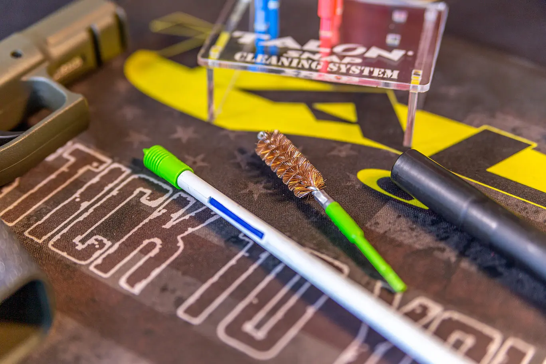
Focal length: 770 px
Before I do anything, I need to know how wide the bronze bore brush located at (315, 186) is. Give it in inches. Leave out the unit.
0.4
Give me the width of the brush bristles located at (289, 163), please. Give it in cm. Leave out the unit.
1.2
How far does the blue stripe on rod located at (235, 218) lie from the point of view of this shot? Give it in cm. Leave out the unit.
27.1
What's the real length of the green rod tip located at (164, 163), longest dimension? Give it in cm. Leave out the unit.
2.0
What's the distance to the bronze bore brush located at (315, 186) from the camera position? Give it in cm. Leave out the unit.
28.1
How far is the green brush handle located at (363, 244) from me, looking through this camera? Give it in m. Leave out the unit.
0.261
